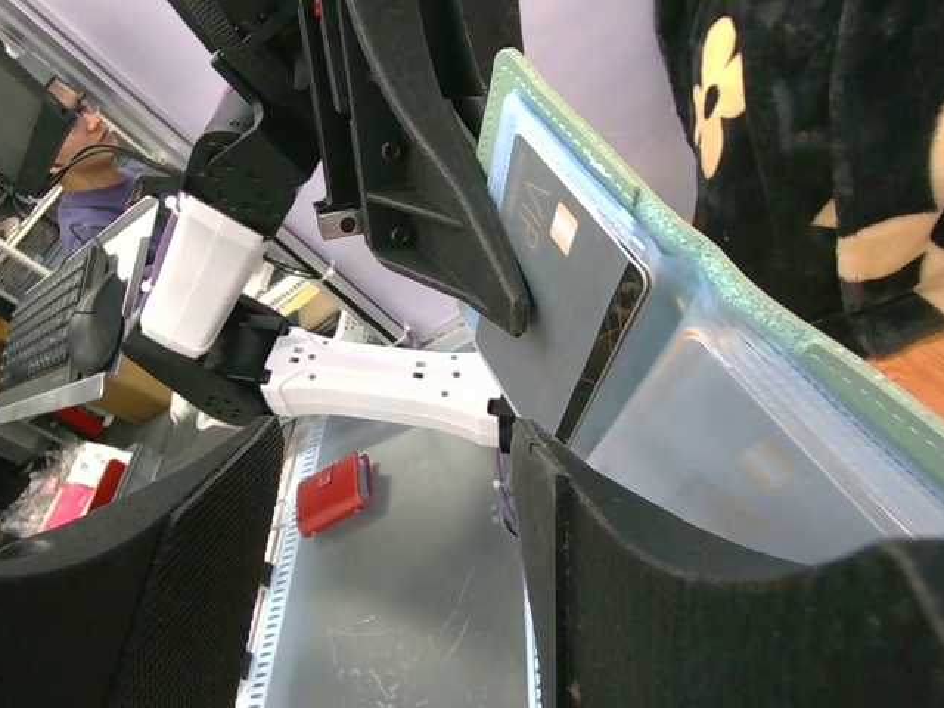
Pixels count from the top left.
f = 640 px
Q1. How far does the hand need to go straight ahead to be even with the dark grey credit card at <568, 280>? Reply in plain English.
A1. The approach-axis offset between the TCP and the dark grey credit card at <568, 280> is 1.2 inches.

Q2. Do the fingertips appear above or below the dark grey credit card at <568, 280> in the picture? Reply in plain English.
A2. In the picture, the fingertips are below the dark grey credit card at <568, 280>.

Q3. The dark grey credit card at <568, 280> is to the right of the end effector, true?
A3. yes

